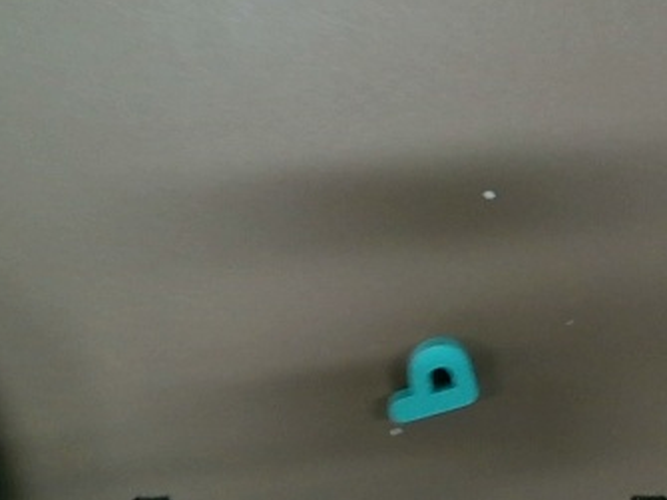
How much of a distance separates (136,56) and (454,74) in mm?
104

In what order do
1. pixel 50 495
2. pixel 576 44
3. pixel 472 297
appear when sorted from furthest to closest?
pixel 50 495 → pixel 472 297 → pixel 576 44

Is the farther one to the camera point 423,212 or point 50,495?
point 50,495

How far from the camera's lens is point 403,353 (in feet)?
0.915

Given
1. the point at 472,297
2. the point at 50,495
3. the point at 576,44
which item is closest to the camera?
the point at 576,44

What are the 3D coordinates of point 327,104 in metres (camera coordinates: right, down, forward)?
(-0.001, -0.049, 0.260)

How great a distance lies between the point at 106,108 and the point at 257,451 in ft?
0.428

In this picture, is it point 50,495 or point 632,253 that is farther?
point 50,495

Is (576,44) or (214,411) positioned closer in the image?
(576,44)

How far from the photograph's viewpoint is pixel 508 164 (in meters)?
0.262

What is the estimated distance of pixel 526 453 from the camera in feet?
0.938

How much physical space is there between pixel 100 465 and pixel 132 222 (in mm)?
89

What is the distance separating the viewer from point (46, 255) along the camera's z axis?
10.86 inches

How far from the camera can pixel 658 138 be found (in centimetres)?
25.7

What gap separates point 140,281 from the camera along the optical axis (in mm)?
277

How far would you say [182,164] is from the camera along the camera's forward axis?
267 mm

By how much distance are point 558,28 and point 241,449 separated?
186mm

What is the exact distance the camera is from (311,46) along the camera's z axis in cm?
25.6

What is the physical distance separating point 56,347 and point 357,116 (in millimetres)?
130

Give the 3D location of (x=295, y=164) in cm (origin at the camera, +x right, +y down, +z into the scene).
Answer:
(-1.2, -2.9, 26.6)

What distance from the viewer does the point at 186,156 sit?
267mm

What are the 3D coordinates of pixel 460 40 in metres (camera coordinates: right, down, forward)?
(0.043, -0.070, 0.253)

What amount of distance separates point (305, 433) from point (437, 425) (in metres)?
0.048
